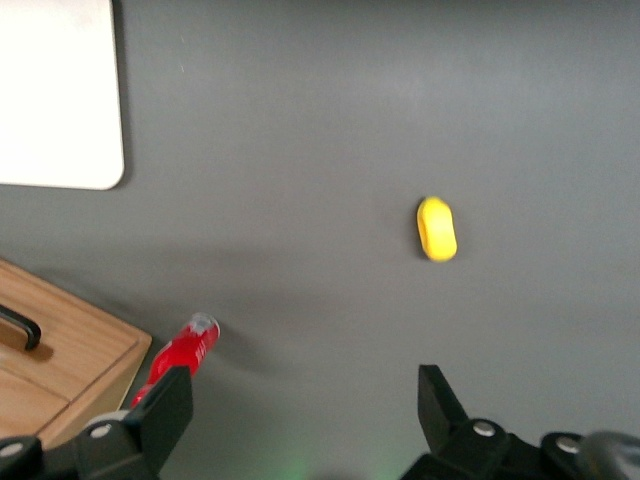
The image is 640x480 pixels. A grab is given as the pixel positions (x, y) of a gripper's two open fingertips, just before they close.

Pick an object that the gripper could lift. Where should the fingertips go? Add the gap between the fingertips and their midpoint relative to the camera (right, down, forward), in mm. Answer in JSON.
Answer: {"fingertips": [[411, 232], [455, 224]], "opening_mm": 59, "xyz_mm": [145, -15, 513]}

